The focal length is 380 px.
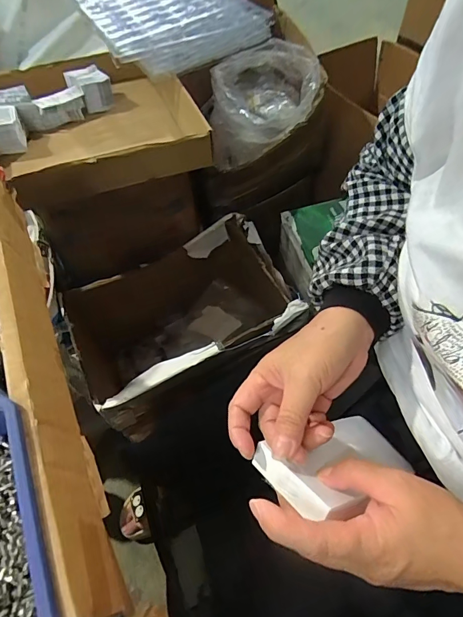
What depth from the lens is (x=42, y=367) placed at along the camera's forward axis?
24.8 cm

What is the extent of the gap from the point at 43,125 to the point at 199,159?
13.60 inches

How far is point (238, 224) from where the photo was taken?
0.880m

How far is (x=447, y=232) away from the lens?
233 mm

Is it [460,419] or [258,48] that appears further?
[258,48]

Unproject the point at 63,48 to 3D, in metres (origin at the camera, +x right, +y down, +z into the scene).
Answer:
(-0.494, -0.766, 1.133)

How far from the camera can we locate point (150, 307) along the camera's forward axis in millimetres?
922

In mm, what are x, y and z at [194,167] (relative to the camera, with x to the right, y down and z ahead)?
(-59, -228, 620)

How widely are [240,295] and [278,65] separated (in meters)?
0.486

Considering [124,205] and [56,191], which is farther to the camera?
[124,205]

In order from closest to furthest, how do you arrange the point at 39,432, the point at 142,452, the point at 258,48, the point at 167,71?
1. the point at 39,432
2. the point at 167,71
3. the point at 258,48
4. the point at 142,452

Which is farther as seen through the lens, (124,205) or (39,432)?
(124,205)

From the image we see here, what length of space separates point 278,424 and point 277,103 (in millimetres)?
685

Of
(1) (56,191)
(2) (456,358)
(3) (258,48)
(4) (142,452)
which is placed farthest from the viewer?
(4) (142,452)

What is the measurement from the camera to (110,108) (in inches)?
29.89

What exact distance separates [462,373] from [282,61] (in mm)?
780

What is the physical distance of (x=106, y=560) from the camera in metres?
0.210

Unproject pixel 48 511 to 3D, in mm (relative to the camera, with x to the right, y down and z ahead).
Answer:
(-87, 96, 182)

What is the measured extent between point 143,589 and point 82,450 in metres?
0.768

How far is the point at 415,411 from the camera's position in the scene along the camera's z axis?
318mm

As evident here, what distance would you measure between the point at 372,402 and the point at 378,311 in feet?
0.383

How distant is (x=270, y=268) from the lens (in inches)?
31.93

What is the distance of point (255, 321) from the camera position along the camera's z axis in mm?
914
